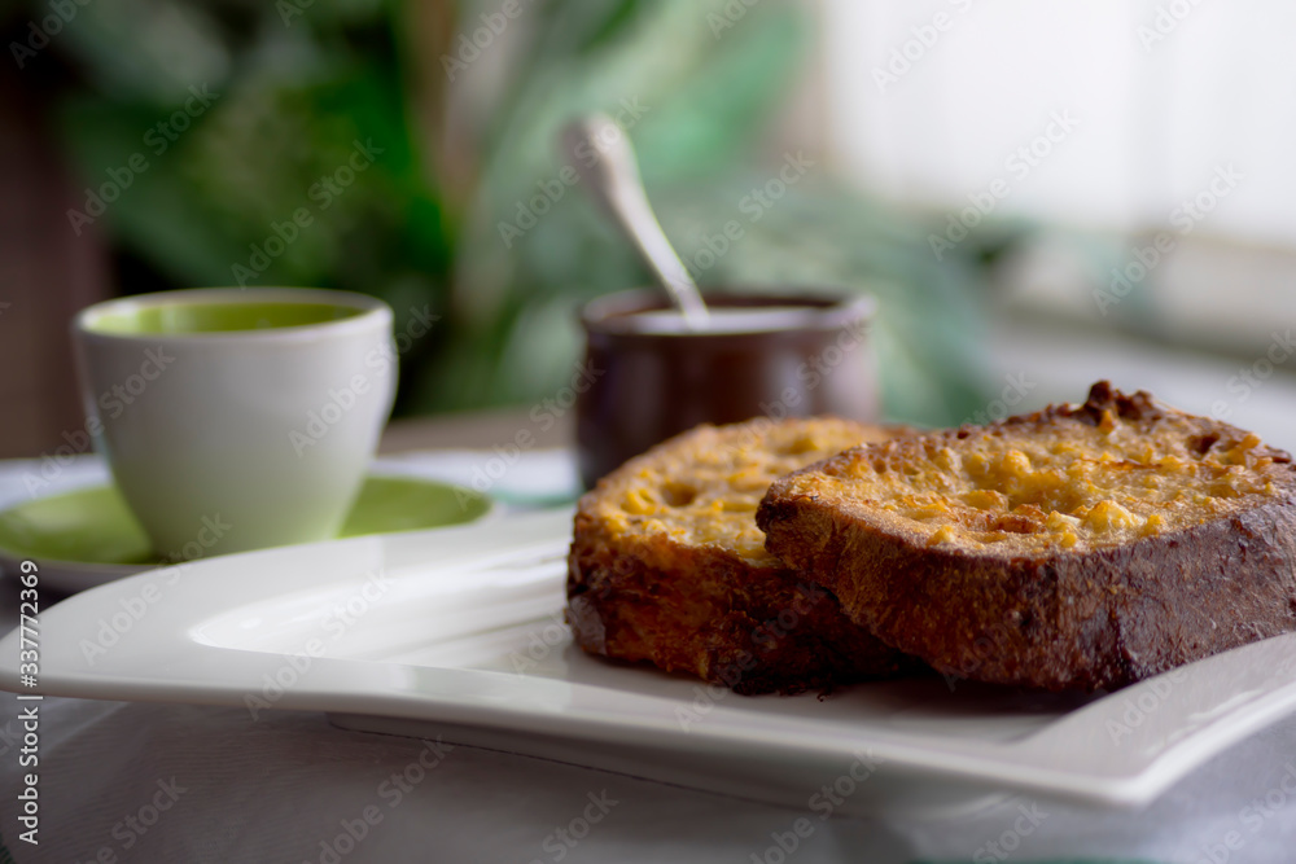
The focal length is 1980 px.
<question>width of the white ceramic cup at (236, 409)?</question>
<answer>8.0 cm.</answer>
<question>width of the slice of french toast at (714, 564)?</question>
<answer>7.6 cm.</answer>
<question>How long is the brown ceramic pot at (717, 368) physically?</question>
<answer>8.4 cm.</answer>
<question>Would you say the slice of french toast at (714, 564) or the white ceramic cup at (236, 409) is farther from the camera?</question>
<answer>The white ceramic cup.</answer>
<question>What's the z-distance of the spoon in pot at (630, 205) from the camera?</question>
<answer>62.5 cm.</answer>
